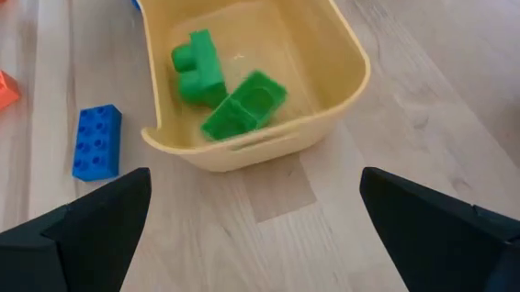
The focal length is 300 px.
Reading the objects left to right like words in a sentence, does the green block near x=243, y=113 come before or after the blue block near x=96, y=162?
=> After.
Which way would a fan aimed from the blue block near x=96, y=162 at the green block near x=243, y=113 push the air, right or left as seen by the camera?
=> Right.
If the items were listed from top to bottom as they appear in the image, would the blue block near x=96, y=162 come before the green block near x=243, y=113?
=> No.
